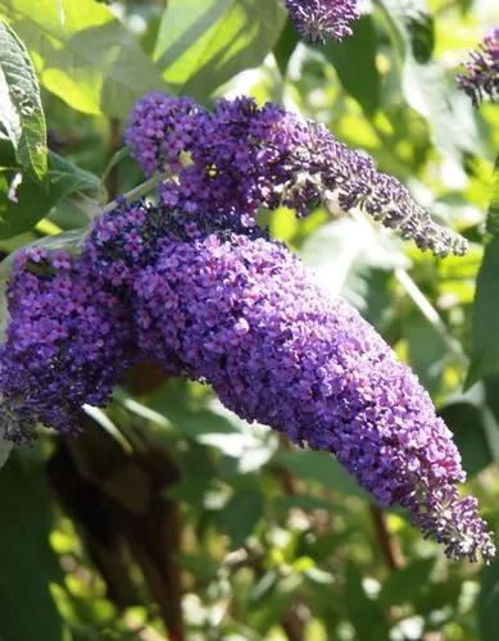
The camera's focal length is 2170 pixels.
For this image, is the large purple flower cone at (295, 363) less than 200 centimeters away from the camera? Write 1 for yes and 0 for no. 1
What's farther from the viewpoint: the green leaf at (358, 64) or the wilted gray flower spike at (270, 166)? green leaf
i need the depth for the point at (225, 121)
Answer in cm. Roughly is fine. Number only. 83
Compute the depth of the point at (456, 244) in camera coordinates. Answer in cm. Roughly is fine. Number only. 82
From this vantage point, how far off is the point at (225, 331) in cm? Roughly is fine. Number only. 78
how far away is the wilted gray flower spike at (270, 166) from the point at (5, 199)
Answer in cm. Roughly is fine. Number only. 10
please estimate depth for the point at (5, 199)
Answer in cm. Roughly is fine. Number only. 84
